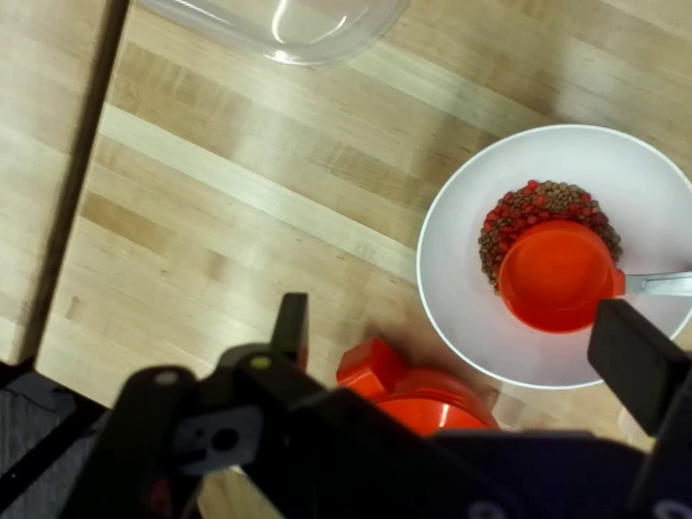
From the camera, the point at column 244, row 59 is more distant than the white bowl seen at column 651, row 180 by 7.5 centimeters.
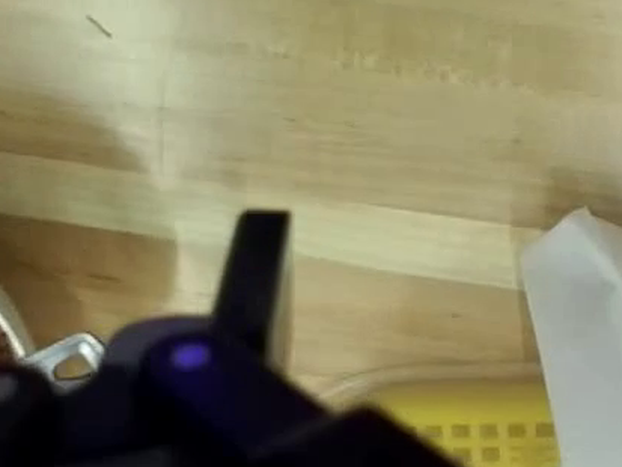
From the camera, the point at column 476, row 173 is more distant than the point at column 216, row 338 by 28.8 centimeters.
